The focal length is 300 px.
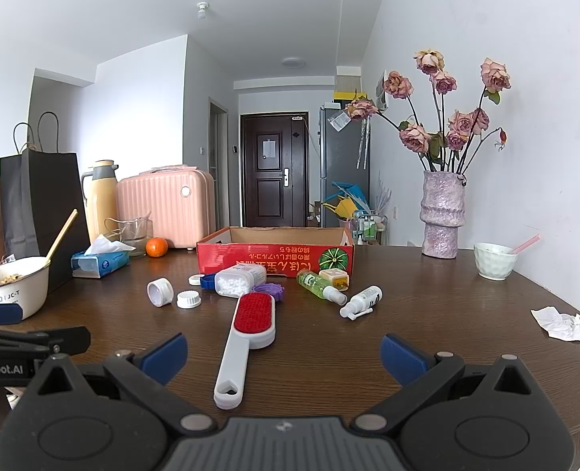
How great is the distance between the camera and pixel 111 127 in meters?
2.91

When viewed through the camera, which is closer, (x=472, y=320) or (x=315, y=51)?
(x=472, y=320)

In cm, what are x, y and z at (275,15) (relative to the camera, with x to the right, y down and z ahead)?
(-13.7, -227.2, 242.4)

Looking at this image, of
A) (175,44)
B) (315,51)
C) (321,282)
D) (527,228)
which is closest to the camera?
(321,282)

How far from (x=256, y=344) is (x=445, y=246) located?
0.64 metres

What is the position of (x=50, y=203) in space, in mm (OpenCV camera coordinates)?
(-552, -90, 523)

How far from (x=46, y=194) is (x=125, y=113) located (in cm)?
304.6

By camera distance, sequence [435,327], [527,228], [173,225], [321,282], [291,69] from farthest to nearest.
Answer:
[291,69], [173,225], [527,228], [321,282], [435,327]

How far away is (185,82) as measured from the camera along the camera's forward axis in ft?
9.26

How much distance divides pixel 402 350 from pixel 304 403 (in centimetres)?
18.2

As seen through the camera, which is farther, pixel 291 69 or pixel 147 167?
pixel 291 69

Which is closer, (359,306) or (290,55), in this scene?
(359,306)

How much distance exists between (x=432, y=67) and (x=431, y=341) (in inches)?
24.64

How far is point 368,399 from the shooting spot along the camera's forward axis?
0.25 m

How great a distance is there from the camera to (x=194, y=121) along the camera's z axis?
3.19 m

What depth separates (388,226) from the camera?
7.465 ft

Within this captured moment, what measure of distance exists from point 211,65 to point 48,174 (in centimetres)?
371.2

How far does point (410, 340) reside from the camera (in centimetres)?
34.9

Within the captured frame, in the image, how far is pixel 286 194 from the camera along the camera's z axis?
512.3 centimetres

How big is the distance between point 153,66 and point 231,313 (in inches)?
135.59

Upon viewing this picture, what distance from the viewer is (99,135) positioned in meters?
2.94

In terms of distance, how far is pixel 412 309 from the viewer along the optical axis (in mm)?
442

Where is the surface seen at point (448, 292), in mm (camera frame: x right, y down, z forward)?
(307, 104, 510)
